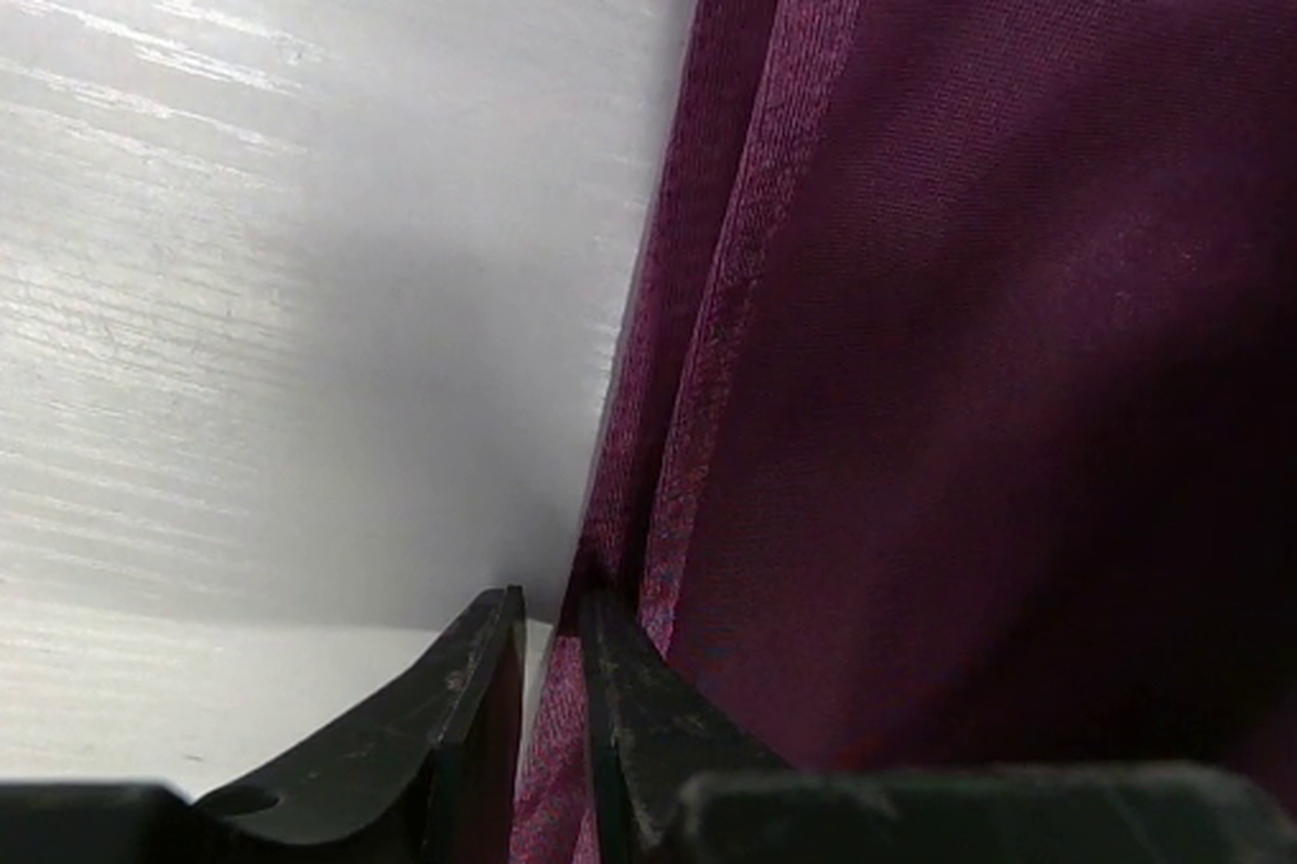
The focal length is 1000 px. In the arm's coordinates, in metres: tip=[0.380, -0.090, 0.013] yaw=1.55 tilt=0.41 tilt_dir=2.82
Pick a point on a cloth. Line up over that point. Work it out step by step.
Cloth: at (997, 434)
Spot straight below the gripper: (549, 607)
Error right in the picture ≈ 0.063 m
Error up in the picture ≈ 0.026 m
Picture right, in the arm's axes = (cos(yaw), sin(yaw)) = (cos(1.55), sin(1.55)) = (0.021, 1.000)
Picture up, in the arm's axes = (-sin(yaw), cos(yaw)) = (-1.000, 0.021)
Move = error right × picture right + error up × picture up = 0.063 × (0.021, 1.000) + 0.026 × (-1.000, 0.021) = (-0.025, 0.064) m
New position = tip + move = (0.380, -0.090) + (-0.025, 0.064) = (0.355, -0.026) m
Distance to move = √((-0.025)² + 0.064²) = 0.069 m
Lined up to begin with (within 0.02 m)? 0.069 ≥ 0.02, so no
